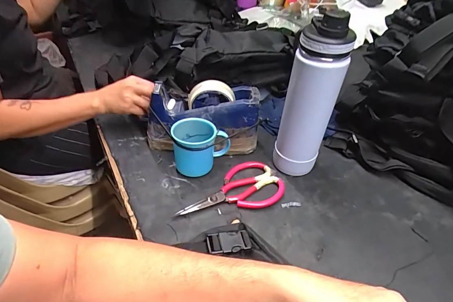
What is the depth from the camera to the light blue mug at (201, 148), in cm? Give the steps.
Edge pixels: (172, 144), (230, 144)
Actual size across the view ≈ 10.4 cm
Apparent size = 230 - 172 = 58 px
Focal length ≈ 290 px
Distance from the camera = focal length · actual size / apparent size = 290 · 10.4 / 58 = 52.0 cm
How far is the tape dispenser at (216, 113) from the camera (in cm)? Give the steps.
Edge pixels: (149, 112), (259, 119)
Actual size across the view ≈ 20.5 cm
Apparent size = √((259 - 149)² + (119 - 112)²) = 110 px
Distance from the camera = focal length · actual size / apparent size = 290 · 20.5 / 110 = 54.0 cm
